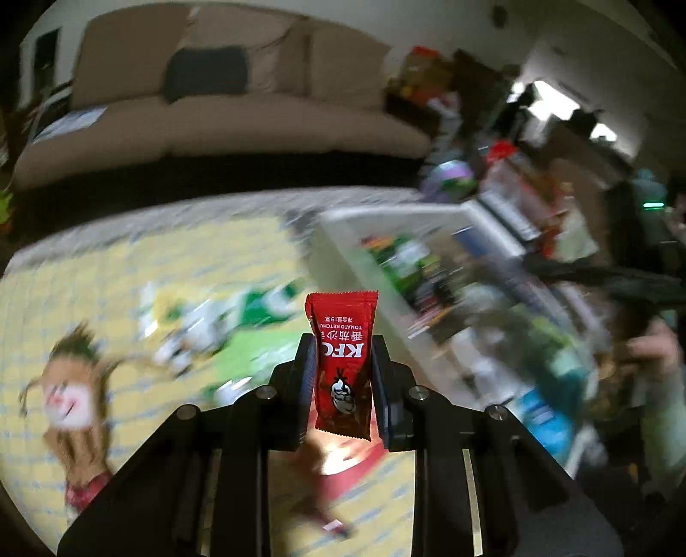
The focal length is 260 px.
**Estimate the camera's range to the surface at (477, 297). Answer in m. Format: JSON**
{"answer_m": 0.333}

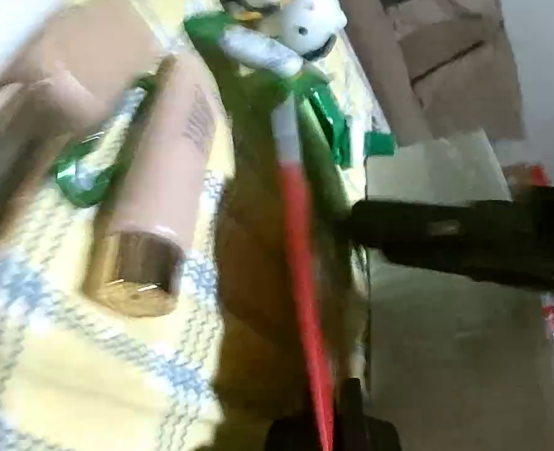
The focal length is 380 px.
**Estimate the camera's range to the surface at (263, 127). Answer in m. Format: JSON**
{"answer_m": 0.133}

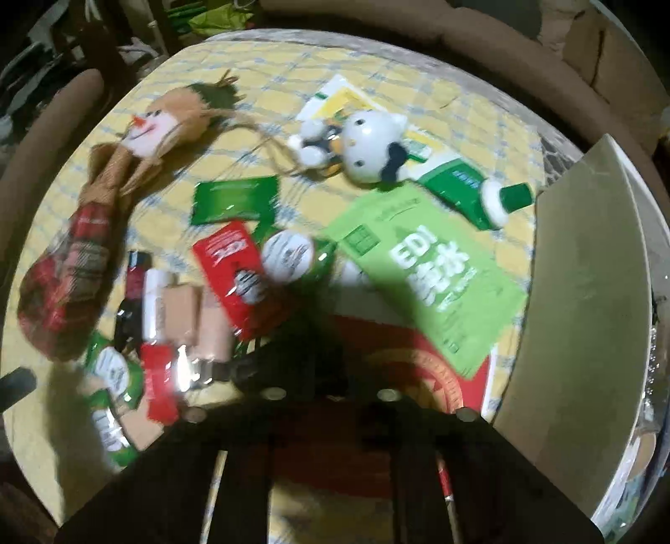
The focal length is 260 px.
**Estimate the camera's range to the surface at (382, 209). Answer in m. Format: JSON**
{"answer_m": 0.154}

